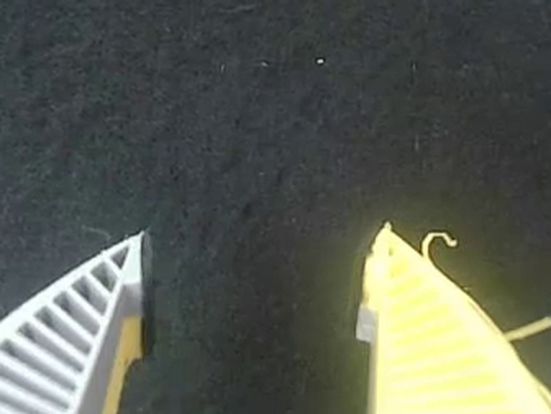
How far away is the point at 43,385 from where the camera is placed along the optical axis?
0.09 meters

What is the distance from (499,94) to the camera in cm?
20.1

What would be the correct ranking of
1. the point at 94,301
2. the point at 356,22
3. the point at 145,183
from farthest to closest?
1. the point at 356,22
2. the point at 145,183
3. the point at 94,301

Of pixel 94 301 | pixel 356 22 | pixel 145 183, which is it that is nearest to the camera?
pixel 94 301

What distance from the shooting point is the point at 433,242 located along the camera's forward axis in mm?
186

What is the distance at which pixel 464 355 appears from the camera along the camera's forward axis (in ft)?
0.34

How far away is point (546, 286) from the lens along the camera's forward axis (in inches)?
7.34

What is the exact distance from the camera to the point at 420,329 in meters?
0.11

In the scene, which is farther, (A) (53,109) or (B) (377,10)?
(B) (377,10)

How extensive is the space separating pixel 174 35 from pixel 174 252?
0.193 ft

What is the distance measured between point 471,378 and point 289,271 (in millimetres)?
82

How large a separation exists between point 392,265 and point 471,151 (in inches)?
3.12

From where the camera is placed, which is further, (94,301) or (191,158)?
(191,158)

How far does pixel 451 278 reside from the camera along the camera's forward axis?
0.601ft

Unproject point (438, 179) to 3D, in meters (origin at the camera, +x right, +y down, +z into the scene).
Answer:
(0.041, -0.007, 0.191)

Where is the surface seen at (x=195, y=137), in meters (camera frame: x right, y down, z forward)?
(-0.020, -0.017, 0.185)

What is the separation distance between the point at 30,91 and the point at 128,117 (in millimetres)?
26

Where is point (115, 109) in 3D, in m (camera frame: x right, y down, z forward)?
(-0.040, -0.024, 0.184)

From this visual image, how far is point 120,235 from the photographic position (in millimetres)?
175

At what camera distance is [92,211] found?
6.91 inches

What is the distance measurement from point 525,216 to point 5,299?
0.13 m

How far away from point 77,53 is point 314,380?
0.10 meters
